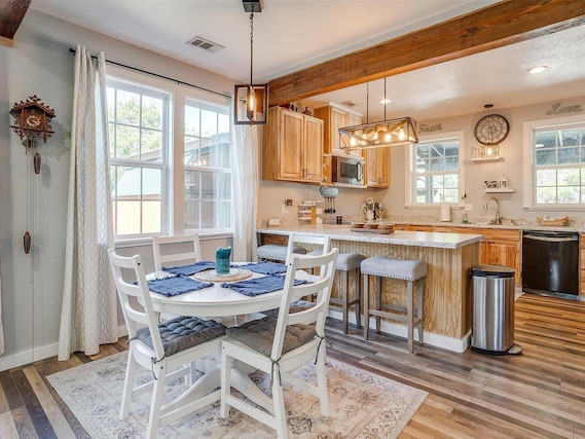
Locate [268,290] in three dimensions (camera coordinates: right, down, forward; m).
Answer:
(-0.13, 0.39, 1.93)

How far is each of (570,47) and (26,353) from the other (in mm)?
5394

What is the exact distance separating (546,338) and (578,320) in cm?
88

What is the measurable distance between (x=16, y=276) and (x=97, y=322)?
68 centimetres

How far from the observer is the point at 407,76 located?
13.0 feet

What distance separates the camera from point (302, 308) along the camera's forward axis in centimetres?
243

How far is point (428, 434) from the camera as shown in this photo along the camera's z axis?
1.83m

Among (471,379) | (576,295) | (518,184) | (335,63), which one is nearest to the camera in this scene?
(471,379)

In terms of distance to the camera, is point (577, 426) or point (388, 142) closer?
point (577, 426)

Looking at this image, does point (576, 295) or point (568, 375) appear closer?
point (568, 375)

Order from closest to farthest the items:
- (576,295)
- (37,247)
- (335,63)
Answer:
(37,247) < (335,63) < (576,295)

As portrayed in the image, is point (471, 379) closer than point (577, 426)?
No

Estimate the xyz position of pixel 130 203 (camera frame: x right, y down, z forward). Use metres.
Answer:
(-1.57, -0.16, 3.43)

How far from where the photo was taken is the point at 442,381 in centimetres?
237

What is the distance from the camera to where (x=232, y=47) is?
11.0 feet

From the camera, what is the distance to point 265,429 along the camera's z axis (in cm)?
191

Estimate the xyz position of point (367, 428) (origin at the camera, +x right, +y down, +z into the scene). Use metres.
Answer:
(0.41, 1.15, 1.90)

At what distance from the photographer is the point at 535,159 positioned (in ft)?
16.7

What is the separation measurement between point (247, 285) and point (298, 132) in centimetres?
294

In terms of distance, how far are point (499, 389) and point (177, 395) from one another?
2117 millimetres

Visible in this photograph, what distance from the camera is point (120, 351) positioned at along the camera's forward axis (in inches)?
118

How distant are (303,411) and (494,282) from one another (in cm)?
187

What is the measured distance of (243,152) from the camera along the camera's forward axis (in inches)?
159
